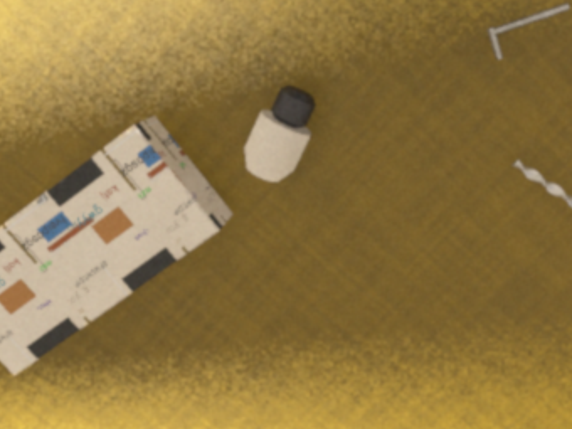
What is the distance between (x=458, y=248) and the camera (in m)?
0.286

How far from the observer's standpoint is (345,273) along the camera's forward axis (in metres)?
0.298

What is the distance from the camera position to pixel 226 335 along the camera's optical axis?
1.034 feet

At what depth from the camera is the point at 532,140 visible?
26.8 cm

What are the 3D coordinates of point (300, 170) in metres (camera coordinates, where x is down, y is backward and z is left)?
(-0.019, -0.287, -0.007)

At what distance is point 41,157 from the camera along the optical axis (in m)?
0.303

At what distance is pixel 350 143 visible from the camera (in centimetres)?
28.1

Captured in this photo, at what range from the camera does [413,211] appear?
11.21 inches

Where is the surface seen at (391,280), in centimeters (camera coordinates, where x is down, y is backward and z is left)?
(2.9, -29.5, -4.7)

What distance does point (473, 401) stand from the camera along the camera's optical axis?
0.306 metres
